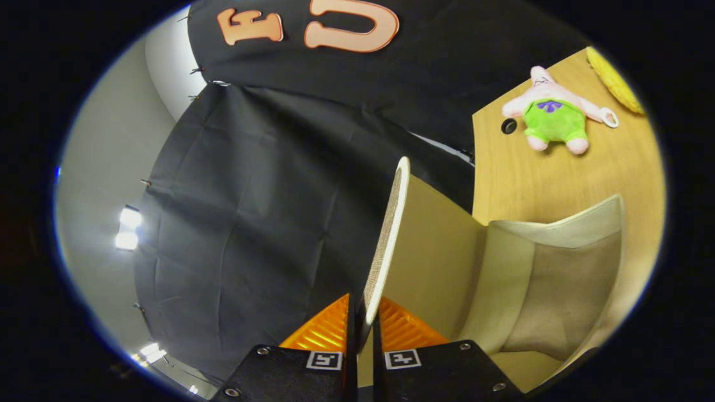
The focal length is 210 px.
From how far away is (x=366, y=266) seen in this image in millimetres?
813

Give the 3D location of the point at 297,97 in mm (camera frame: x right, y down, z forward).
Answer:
(-298, -587, 887)

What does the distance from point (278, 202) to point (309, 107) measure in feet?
1.73

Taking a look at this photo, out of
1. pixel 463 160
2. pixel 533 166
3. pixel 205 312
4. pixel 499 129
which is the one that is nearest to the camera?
pixel 533 166

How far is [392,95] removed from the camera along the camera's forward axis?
813 millimetres

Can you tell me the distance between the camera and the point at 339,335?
0.08m

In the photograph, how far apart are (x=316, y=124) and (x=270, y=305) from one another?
36.40 inches

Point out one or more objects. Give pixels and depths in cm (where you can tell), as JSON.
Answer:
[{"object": "box lid", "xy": [388, 237]}, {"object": "plush toy", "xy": [554, 119]}, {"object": "counter", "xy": [523, 167], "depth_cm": 38.8}]

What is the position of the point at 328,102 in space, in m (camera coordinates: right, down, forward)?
(-0.143, -0.550, 0.912)

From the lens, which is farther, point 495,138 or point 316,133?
point 316,133

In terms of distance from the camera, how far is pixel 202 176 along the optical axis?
2.537 feet

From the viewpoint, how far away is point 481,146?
566 mm

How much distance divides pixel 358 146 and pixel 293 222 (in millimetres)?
464

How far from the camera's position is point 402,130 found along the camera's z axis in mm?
987

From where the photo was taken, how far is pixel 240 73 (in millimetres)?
762

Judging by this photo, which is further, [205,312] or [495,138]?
[205,312]

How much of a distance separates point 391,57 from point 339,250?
884mm

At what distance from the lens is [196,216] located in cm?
72.4
